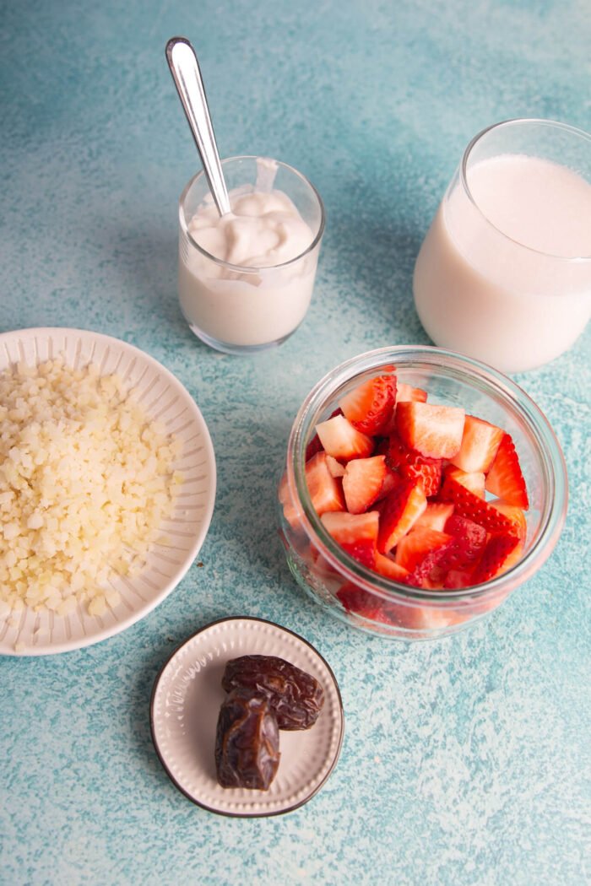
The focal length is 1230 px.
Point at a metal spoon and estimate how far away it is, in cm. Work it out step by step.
Position in the image: (197, 116)
Edge pixels: (176, 37), (225, 214)
Apparent size = √((225 - 176)² + (214 - 37)²) = 184 px
Real size ≈ 8.3 cm
Distance = focal length × real size / apparent size = 1230 × 8.3 / 184 = 55.5 cm
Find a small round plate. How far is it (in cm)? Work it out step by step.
Position in the image: (200, 712)
Edge pixels: (181, 647), (305, 801)
Apparent size = √((305 - 181)² + (801 - 647)²) = 198 px
Real size ≈ 8.5 cm
Distance = focal length × real size / apparent size = 1230 × 8.5 / 198 = 52.8 cm
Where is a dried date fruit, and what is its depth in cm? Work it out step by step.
Position in the image: (246, 742)
Edge pixels: (246, 691), (247, 786)
Apparent size = √((247 - 246)² + (786 - 691)²) = 95 px
Real size ≈ 3.9 cm
Distance = focal length × real size / apparent size = 1230 × 3.9 / 95 = 50.5 cm
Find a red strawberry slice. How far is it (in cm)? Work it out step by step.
Position in the image: (450, 553)
Edge pixels: (414, 586), (481, 526)
Apparent size = √((481 - 414)² + (586 - 526)²) = 90 px
Real size ≈ 3.8 cm
Distance = focal length × real size / apparent size = 1230 × 3.8 / 90 = 51.9 cm
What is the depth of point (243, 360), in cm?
62.2
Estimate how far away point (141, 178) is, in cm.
67.0
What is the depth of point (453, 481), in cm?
53.3
